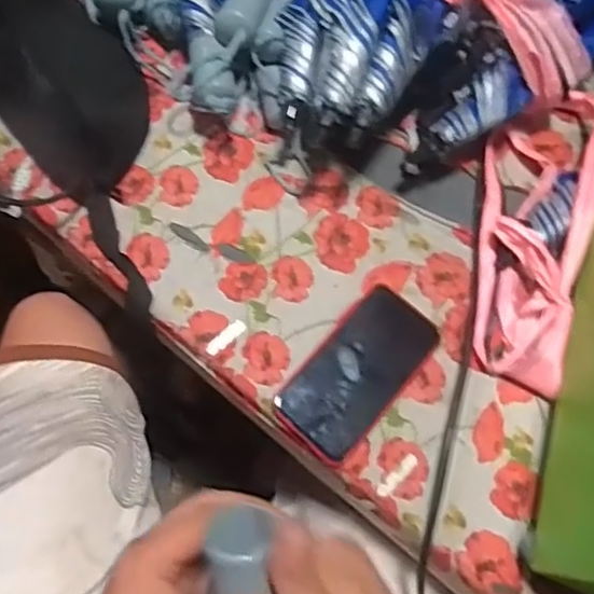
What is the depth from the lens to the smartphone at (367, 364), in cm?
53.8
